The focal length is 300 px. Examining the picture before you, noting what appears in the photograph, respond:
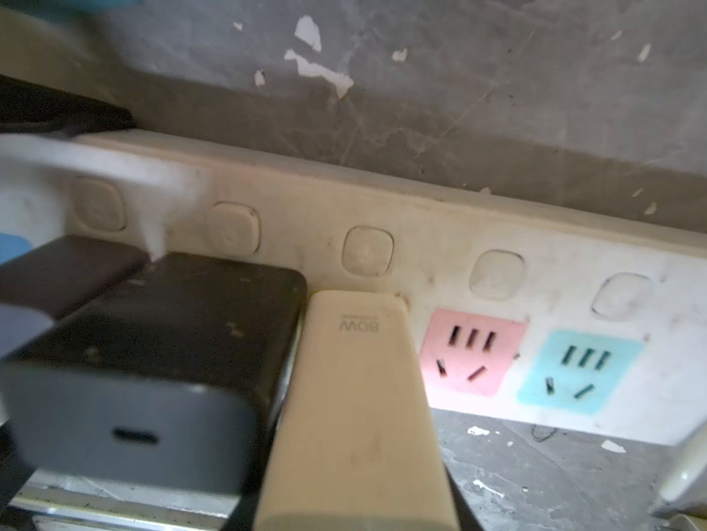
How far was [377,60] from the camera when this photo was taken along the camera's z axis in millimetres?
99

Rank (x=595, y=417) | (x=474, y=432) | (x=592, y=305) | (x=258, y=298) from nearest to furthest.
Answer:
(x=258, y=298) < (x=592, y=305) < (x=595, y=417) < (x=474, y=432)

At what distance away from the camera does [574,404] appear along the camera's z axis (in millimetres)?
118

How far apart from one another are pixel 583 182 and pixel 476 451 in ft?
0.478

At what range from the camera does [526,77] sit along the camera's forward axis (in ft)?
0.331

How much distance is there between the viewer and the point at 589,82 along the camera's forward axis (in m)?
0.102

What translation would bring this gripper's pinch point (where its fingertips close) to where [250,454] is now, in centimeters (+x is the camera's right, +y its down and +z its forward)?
(-1.8, -1.6, -3.7)

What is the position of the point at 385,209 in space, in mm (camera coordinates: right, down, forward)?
(9, -15, 88)

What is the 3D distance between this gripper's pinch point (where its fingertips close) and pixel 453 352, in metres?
0.046

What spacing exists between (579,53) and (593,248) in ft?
0.193

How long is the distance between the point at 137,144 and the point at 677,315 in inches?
6.90

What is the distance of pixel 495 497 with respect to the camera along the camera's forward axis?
0.196 meters

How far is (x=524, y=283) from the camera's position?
0.097 meters

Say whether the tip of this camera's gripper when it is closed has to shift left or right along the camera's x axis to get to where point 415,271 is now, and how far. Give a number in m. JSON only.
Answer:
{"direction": "right", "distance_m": 0.022}

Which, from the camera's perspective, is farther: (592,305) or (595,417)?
(595,417)

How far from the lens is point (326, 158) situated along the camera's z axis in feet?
0.365

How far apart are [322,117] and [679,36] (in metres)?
0.114

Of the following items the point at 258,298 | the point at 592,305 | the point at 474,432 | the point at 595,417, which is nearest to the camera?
the point at 258,298

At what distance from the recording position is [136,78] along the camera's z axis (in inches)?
3.95

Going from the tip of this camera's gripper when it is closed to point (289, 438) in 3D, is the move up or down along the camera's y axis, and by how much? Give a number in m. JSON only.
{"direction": "up", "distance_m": 0.021}

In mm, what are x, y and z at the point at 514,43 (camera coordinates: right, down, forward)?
(51, -66, 97)

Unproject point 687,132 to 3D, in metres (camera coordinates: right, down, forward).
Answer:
(0.116, -0.043, 0.108)

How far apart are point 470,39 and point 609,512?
0.903 feet

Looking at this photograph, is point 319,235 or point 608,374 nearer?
point 319,235

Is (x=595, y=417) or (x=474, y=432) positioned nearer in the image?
(x=595, y=417)

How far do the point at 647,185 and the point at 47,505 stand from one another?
15.35 inches

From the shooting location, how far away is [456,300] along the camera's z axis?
0.100 metres
